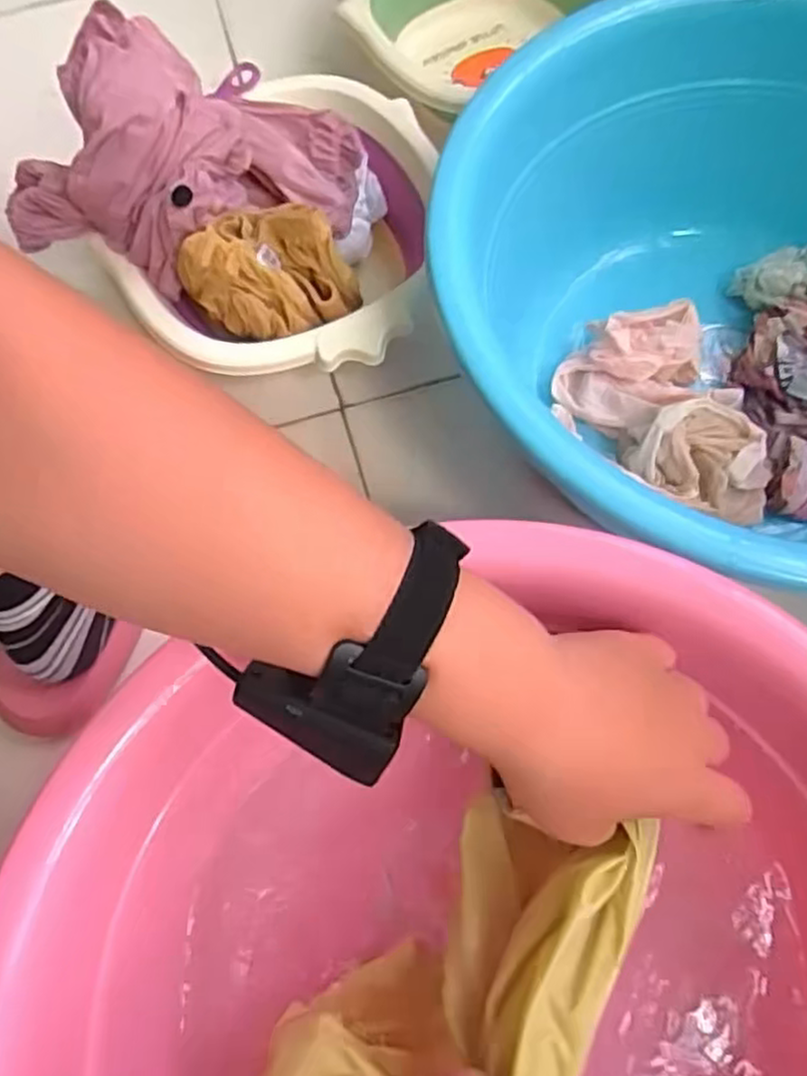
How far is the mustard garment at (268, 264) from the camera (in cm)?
52.3
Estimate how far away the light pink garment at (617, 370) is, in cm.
56.2
